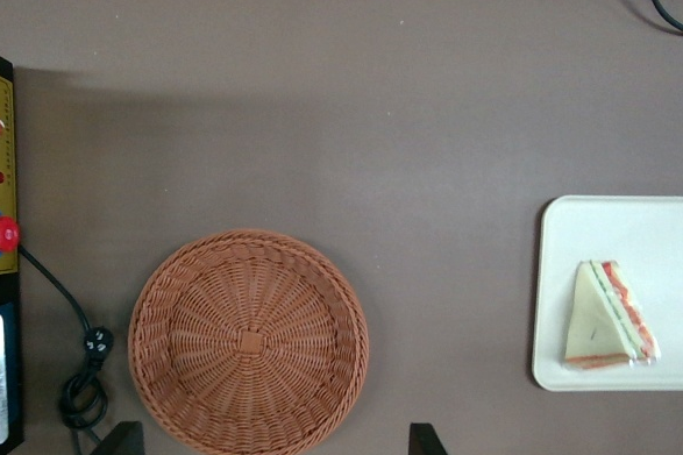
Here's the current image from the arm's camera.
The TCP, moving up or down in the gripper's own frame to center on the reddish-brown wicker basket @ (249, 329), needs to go 0.076 m down.
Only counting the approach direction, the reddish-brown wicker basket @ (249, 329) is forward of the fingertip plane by 0.413 m.
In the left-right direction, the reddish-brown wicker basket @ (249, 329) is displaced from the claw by 0.068 m left.
